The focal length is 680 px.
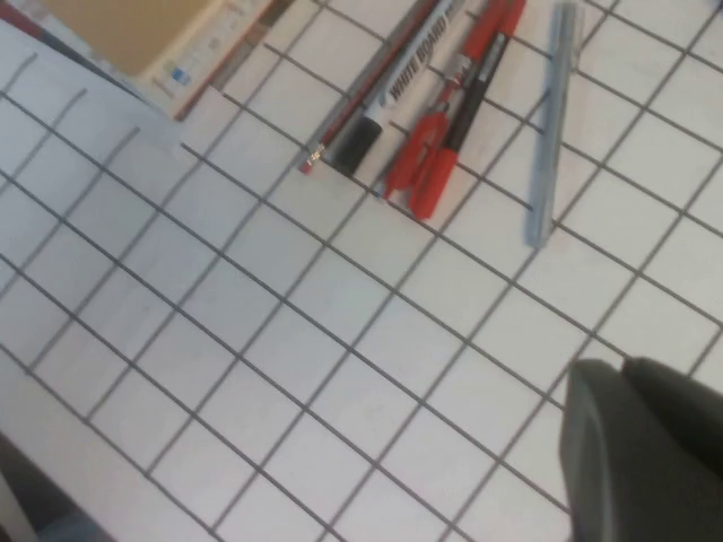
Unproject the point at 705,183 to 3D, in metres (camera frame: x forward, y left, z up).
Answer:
(0.358, -0.183, 0.050)

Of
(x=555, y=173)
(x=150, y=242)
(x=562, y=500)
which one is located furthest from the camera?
(x=150, y=242)

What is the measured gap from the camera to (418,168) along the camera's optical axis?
15.01 inches

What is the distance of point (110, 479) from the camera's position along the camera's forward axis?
0.380 metres

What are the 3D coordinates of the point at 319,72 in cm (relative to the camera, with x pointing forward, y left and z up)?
(41.1, 2.0, 12.4)

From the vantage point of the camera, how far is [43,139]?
43.6 centimetres

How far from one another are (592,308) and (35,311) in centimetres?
31.8

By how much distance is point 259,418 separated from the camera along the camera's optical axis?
1.220 feet

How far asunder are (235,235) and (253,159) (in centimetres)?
4.7

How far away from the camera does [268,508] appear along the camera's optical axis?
36.1 cm

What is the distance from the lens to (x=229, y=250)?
396mm

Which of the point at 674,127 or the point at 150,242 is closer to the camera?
the point at 674,127

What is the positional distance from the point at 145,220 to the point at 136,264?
2.7 centimetres

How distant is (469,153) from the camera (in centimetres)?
38.4

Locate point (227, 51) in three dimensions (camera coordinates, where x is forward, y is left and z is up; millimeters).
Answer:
(418, 76, 139)

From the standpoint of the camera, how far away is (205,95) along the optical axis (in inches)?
16.58

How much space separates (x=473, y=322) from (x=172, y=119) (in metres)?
0.219

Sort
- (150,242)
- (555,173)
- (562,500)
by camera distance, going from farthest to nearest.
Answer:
(150,242), (555,173), (562,500)

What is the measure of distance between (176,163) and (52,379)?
147 mm

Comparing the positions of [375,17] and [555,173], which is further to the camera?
[375,17]

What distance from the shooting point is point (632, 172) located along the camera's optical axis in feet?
1.201

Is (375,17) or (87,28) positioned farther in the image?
(375,17)

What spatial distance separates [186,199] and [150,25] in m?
0.099
